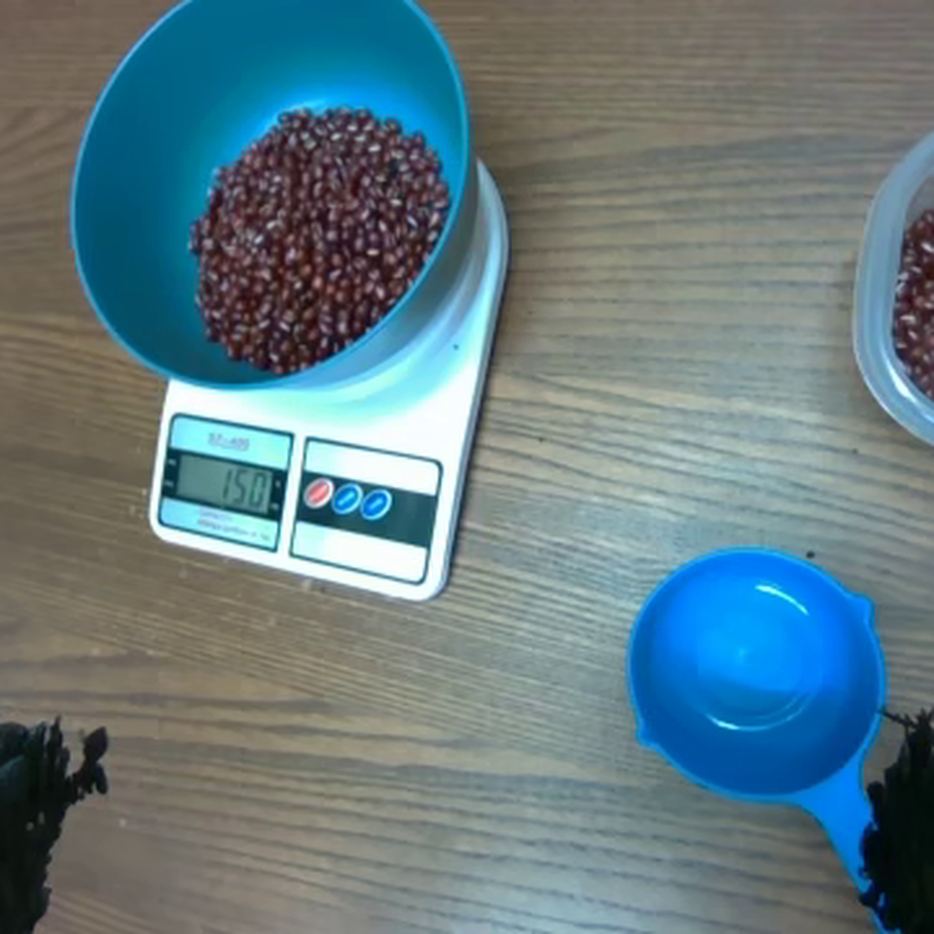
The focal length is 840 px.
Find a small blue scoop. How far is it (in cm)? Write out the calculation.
Pixel: (758, 678)
Opposite edges: (723, 793), (848, 593)
Apparent size = √((848 − 723)² + (793 − 593)²) = 236 px
Actual size ≈ 8.3 cm
Depth = focal length × actual size / apparent size = 840 × 8.3 / 236 = 29.5 cm
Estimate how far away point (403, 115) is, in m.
0.36
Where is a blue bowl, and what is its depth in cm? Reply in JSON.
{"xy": [234, 63], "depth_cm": 35.8}
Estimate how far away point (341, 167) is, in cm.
36.5
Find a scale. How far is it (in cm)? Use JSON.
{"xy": [310, 476], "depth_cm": 38.5}
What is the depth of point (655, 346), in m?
0.37
